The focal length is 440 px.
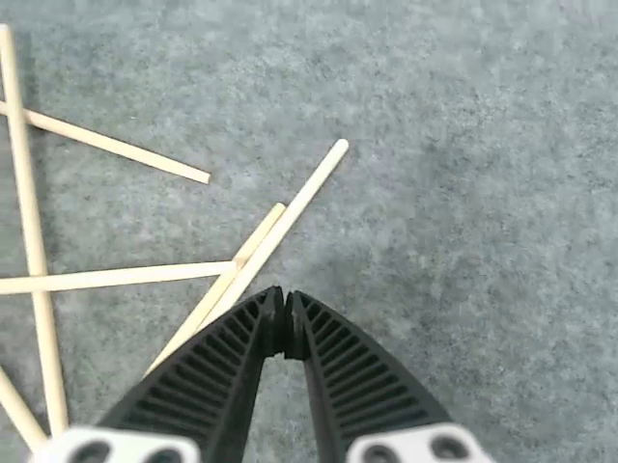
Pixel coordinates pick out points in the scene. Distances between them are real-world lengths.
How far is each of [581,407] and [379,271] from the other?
0.286 ft

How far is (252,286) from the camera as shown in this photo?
17.3 centimetres

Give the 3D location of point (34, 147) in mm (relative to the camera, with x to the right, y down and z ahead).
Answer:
(-118, -35, 192)

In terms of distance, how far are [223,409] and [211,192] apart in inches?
4.57

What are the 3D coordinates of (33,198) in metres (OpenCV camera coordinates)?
(-0.111, -0.012, 0.180)

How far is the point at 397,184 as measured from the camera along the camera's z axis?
0.188 m

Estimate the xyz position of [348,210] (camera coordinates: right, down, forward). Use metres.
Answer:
(0.018, -0.007, 0.184)

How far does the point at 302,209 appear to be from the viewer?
18.4 cm

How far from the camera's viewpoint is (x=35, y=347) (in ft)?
0.541

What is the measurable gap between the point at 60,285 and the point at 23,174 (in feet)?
0.168

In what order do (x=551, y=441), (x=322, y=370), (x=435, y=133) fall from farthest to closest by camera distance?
(x=435, y=133) > (x=551, y=441) > (x=322, y=370)

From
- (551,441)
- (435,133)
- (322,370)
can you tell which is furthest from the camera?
(435,133)

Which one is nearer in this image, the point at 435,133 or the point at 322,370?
the point at 322,370

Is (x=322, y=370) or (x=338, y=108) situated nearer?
(x=322, y=370)

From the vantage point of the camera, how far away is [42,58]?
0.208m

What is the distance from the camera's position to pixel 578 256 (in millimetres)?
179

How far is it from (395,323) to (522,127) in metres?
0.107

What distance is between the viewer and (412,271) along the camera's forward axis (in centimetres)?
17.6

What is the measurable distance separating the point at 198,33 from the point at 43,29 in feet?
0.247

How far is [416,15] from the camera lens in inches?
8.60

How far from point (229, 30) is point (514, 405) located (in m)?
0.204

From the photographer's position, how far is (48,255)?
0.176m

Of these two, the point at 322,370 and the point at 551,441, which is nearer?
the point at 322,370
